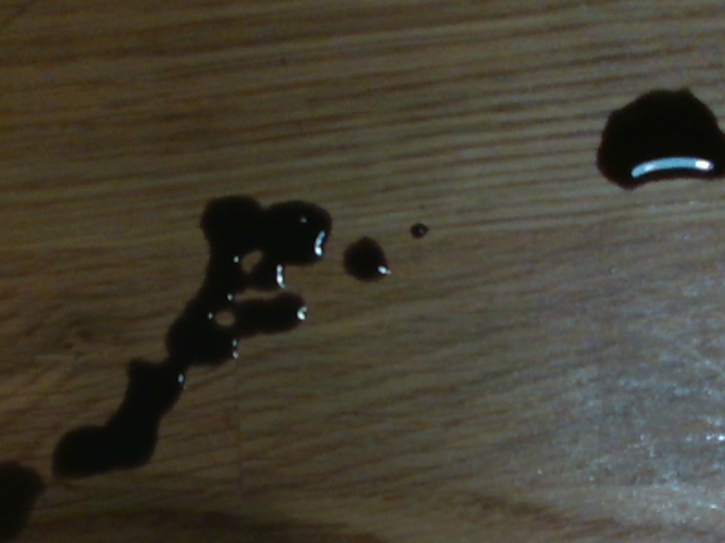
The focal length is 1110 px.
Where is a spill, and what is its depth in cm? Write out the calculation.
Pixel: (667, 134)
Endpoints: (600, 144), (720, 130)
Apparent span = √((720 - 600)² + (144 - 130)²) = 121 px
True span ≈ 2.2 cm
Depth = focal length · true span / apparent span = 1110 · 2.2 / 121 = 20.2 cm
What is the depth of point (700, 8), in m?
0.210
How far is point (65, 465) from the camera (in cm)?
20.6
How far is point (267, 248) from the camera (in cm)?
20.8
